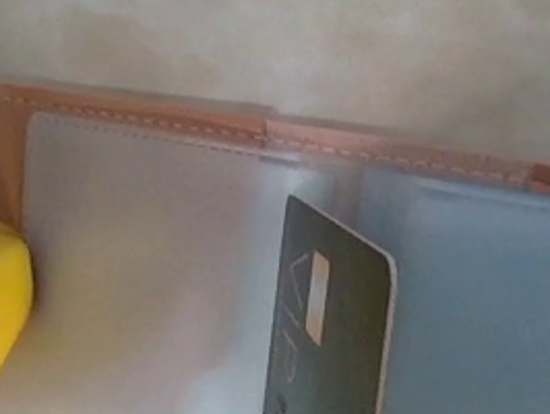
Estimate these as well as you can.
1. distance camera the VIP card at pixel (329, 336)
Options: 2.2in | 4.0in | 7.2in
4.0in
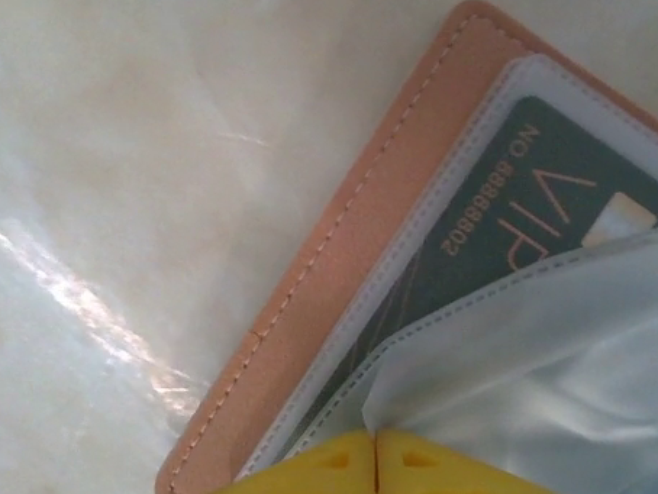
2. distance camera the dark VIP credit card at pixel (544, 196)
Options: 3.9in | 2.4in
3.9in
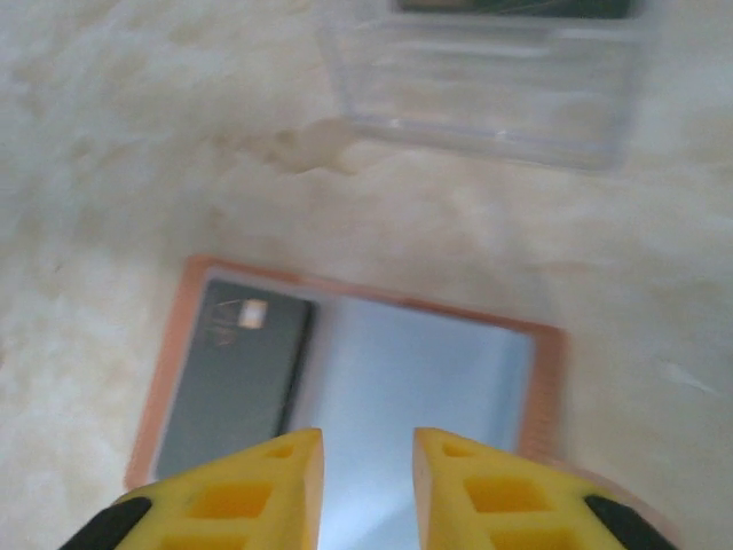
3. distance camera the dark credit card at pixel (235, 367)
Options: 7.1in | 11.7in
7.1in
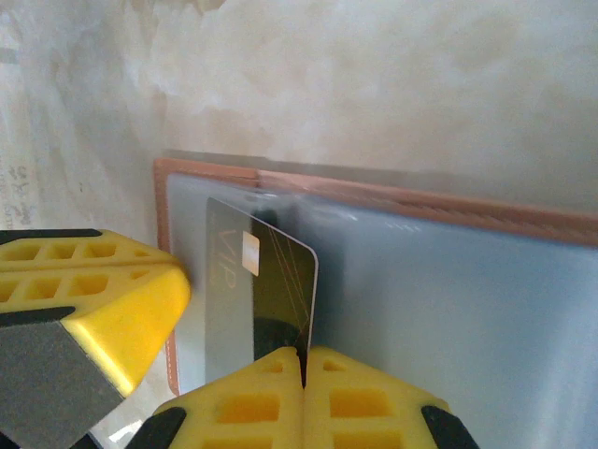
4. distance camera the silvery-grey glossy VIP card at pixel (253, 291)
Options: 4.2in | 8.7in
4.2in
